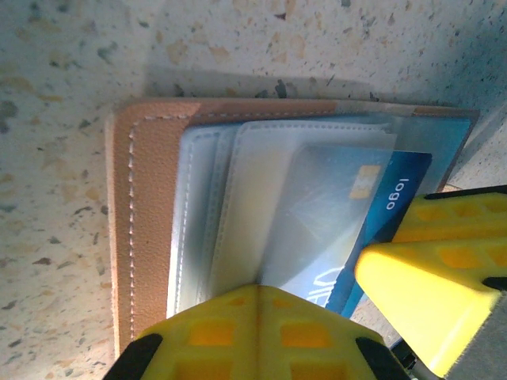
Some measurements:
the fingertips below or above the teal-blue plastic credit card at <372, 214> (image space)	below
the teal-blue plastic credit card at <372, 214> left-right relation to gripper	right
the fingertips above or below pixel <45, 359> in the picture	above
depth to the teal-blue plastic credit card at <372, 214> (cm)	10.1
